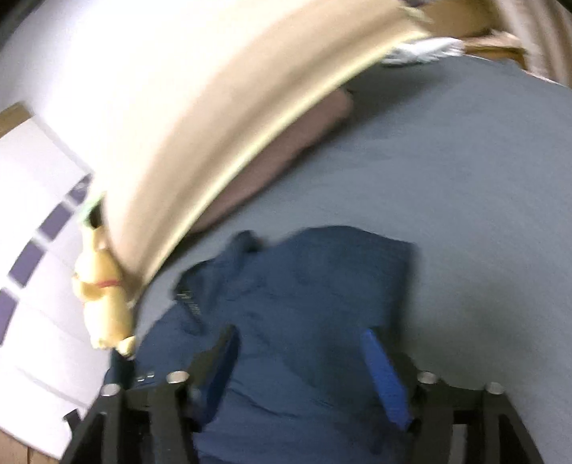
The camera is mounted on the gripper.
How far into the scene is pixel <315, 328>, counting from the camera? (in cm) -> 17 centimeters
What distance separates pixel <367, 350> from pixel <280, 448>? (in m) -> 0.10 meters
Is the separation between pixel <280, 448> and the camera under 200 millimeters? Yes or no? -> Yes
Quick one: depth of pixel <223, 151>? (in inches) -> 16 inches
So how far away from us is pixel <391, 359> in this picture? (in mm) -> 77 millimeters
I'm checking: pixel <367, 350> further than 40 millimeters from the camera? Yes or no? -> Yes
